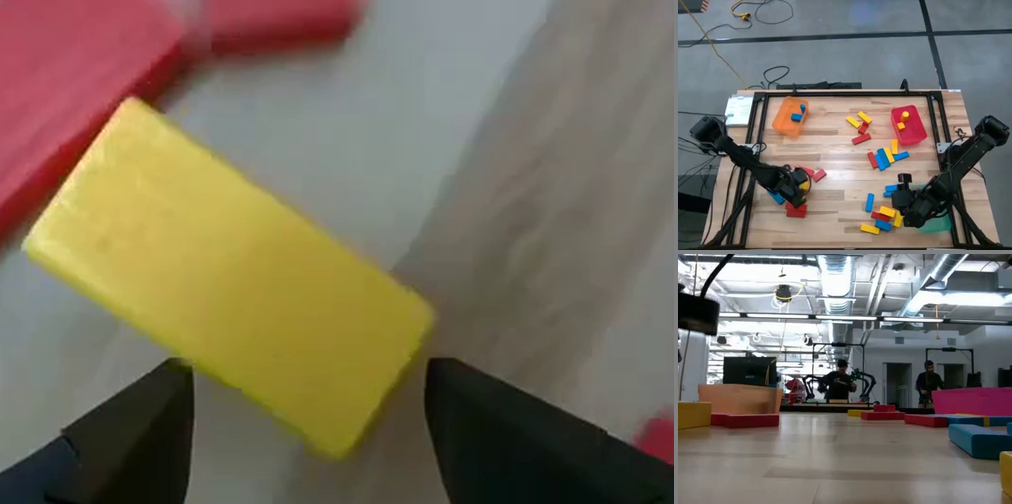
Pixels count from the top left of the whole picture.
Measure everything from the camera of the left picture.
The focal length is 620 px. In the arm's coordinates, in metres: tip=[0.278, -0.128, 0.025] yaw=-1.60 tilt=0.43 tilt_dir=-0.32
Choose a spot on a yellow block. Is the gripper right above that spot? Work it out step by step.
Yellow block: at (225, 274)
Spot straight below the gripper: (304, 386)
Gap right in the picture ≈ -0.015 m
Gap up in the picture ≈ 0.019 m
Picture right, in the arm's axes = (cos(yaw), sin(yaw)) = (cos(-1.60), sin(-1.60)) = (-0.029, -1.000)
Picture up, in the arm's axes = (-sin(yaw), cos(yaw)) = (1.000, -0.029)
Move = gap right × picture right + gap up × picture up = -0.015 × (-0.029, -1.000) + 0.019 × (1.000, -0.029) = (0.019, 0.014) m
Goal = tip + move = (0.278, -0.128) + (0.019, 0.014) = (0.297, -0.114) m
Length of the move = √(0.019² + 0.014²) = 0.024 m
Lined up (within 0.02 m)? 0.024 ≥ 0.02, so no
